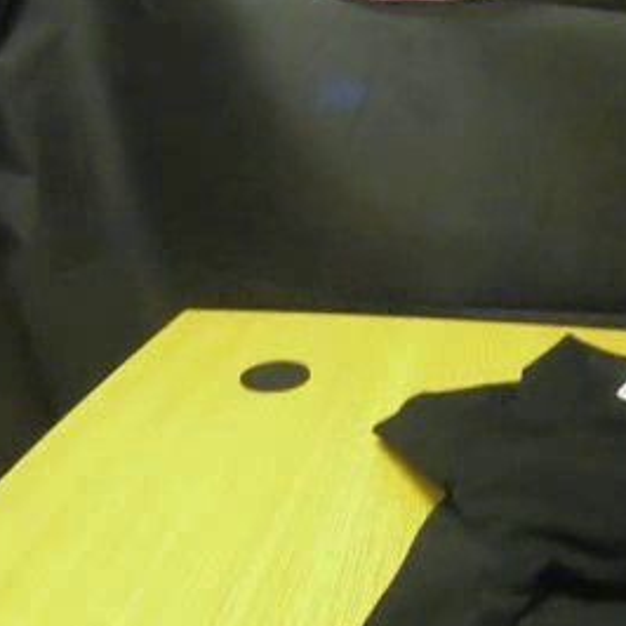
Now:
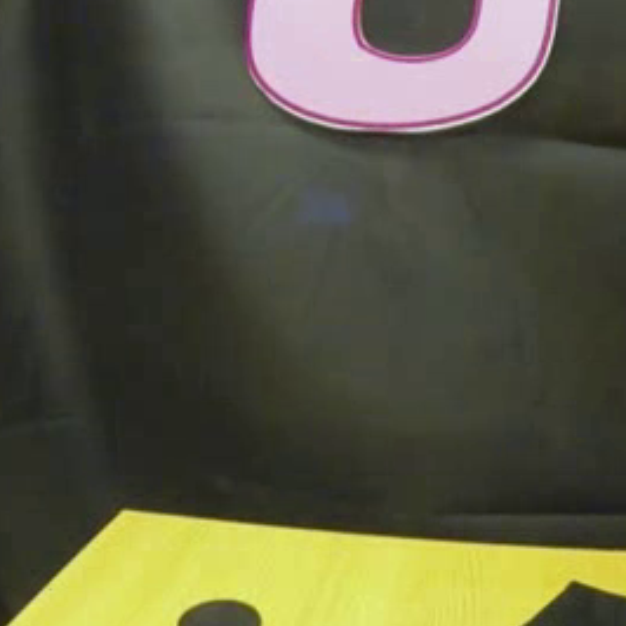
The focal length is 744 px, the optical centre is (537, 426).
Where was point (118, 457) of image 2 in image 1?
[176, 273]
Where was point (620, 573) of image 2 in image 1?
[609, 339]
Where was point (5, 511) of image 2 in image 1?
[61, 338]
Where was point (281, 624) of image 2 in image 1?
[325, 373]
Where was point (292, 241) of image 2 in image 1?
[335, 88]
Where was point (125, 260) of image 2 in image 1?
[188, 111]
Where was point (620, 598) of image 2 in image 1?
[607, 353]
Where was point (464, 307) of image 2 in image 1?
[480, 138]
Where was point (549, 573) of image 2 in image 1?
[549, 332]
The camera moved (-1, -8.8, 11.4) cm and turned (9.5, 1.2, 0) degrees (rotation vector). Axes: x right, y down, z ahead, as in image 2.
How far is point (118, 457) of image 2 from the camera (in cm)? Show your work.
Match in image 1: (176, 273)
Lens distortion: too large to triangulate
Depth ≈ 60.8 cm
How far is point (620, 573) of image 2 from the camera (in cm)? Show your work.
Match in image 1: (609, 339)
Lens distortion: too large to triangulate
Depth ≈ 49.4 cm
